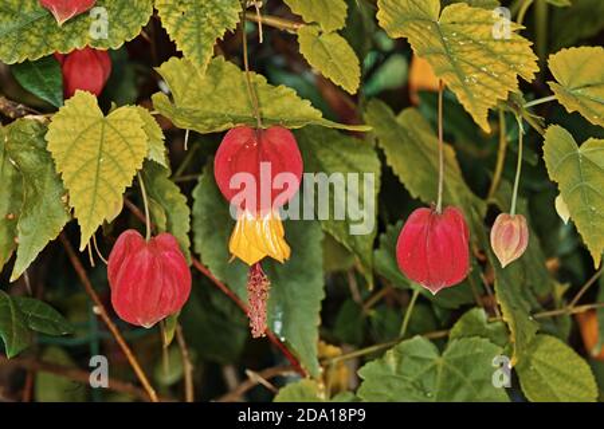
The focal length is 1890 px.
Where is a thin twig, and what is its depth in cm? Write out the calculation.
Location: (108, 318)
Edges: (61, 233), (156, 401)
Size in the image = √((156 − 61)² + (401 − 233)²) = 193 px
Actual size ≈ 6.5 cm
Distance from the camera = focal length × actual size / size in the image = 1890 × 6.5 / 193 = 63.7 cm
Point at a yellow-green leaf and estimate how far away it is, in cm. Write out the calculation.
Location: (228, 98)
Edges: (153, 95), (365, 128)
Size in the image = √((365 − 153)² + (128 − 95)²) = 215 px
Actual size ≈ 6.2 cm
Distance from the camera = focal length × actual size / size in the image = 1890 × 6.2 / 215 = 54.5 cm
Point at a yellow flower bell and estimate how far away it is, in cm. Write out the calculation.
Location: (259, 237)
Edges: (231, 235), (287, 244)
Size in the image = √((287 − 231)² + (244 − 235)²) = 57 px
Actual size ≈ 1.6 cm
Distance from the camera = focal length × actual size / size in the image = 1890 × 1.6 / 57 = 53.1 cm
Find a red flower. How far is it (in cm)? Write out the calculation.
Location: (148, 278)
Edges: (137, 232), (151, 326)
Size in the image = √((151 − 137)² + (326 − 232)²) = 95 px
Actual size ≈ 2.7 cm
Distance from the camera = focal length × actual size / size in the image = 1890 × 2.7 / 95 = 53.7 cm
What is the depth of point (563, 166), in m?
0.528
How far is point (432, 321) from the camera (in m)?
0.696
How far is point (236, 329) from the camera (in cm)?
73.5
